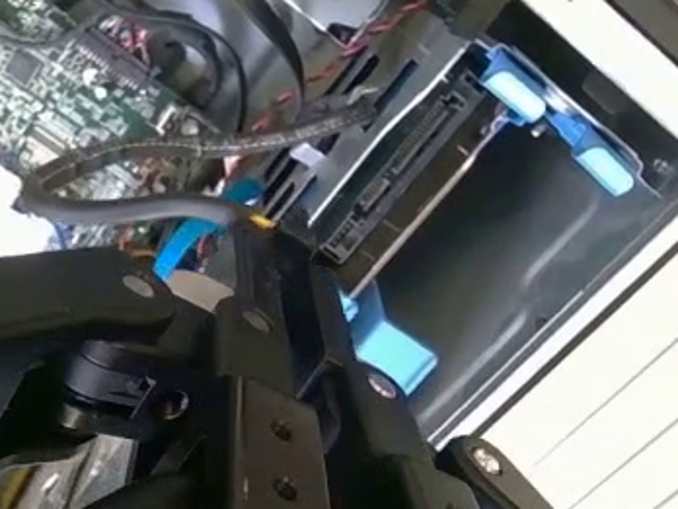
Is the camera more than 10 cm away from pixel (474, 318)? Reply YES or NO.
=> YES
Is the camera more than 20 cm away from pixel (113, 307)? Reply YES or NO.
=> NO
Is the camera more than 4.7 cm away from pixel (2, 373)? Reply YES or NO.
=> YES
Is the camera more than 15 cm away from pixel (567, 63)? Reply YES or NO.
=> YES
Is the camera more than 15 cm away from pixel (488, 162)? Reply YES or NO.
=> YES
Is the camera more than 20 cm away from pixel (78, 404)? Reply YES or NO.
=> NO
